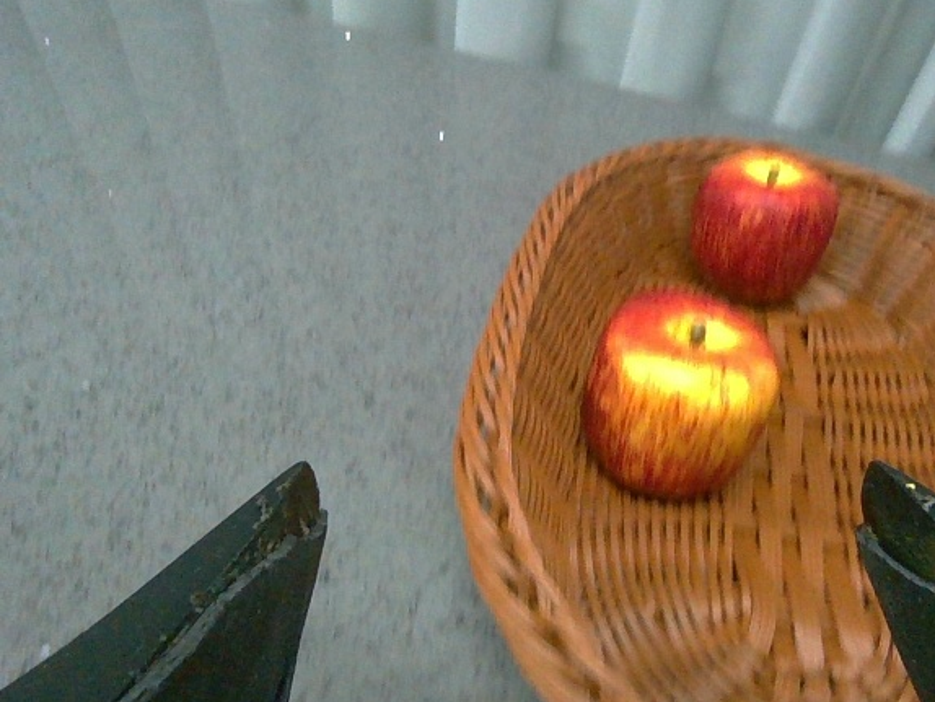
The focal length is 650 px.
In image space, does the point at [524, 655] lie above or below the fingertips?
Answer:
below
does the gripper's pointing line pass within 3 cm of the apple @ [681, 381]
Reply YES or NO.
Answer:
NO
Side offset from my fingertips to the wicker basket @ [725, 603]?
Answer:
right by 6.0 cm
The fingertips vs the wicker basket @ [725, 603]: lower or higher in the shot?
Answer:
higher
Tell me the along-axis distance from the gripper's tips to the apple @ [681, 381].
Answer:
approx. 10.0 cm
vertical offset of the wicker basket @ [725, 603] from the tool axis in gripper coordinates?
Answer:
down by 11.7 cm
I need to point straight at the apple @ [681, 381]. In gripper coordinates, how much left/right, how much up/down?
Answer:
right by 4.4 cm / down by 5.1 cm
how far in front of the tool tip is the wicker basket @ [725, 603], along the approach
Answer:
approx. 6.6 cm
